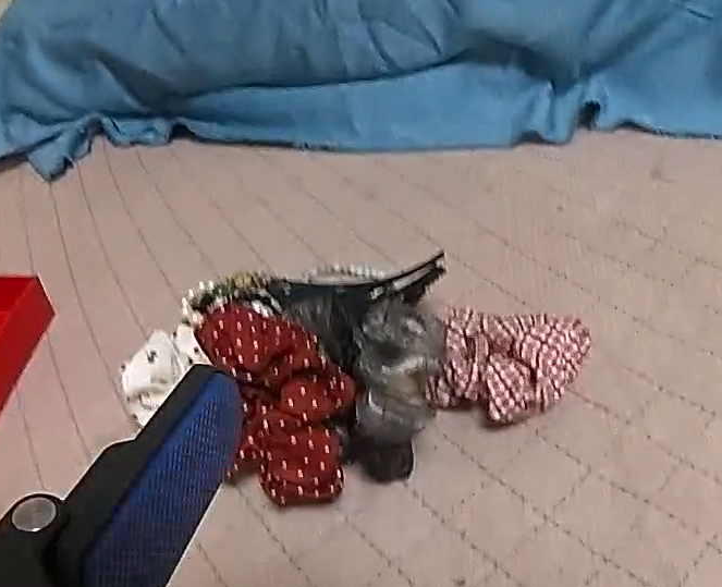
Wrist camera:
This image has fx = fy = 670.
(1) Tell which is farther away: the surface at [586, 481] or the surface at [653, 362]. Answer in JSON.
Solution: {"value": "surface at [653, 362]"}
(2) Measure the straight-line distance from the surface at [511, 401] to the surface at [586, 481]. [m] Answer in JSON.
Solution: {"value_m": 0.053}
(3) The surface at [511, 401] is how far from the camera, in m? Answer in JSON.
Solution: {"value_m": 0.311}
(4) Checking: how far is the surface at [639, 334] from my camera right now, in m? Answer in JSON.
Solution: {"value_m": 0.355}
